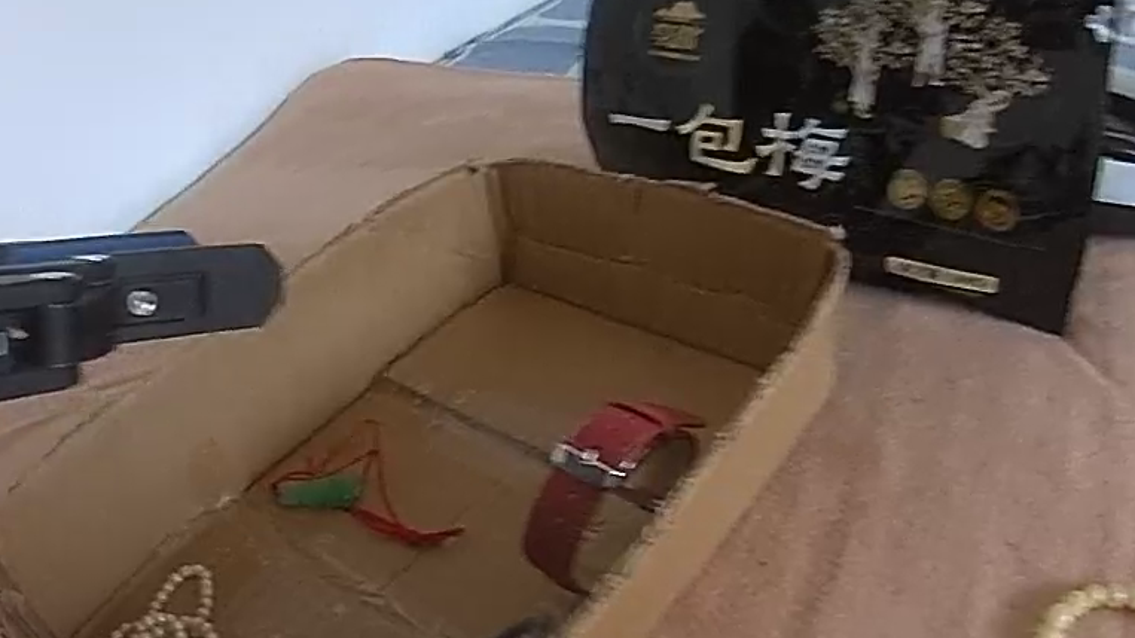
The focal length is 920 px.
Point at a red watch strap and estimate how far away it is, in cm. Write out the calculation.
Position in the image: (603, 452)
Opposite edges: (535, 565), (651, 403)
Span in pixels = √((651 - 535)² + (565 - 403)²) = 199 px
Actual span ≈ 5.3 cm
Depth = focal length × actual span / span in pixels = 920 × 5.3 / 199 = 24.5 cm
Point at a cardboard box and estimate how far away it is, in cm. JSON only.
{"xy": [512, 298], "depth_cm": 39.1}
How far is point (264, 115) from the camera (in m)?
0.610
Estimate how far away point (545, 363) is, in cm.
35.3
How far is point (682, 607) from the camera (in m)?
0.263
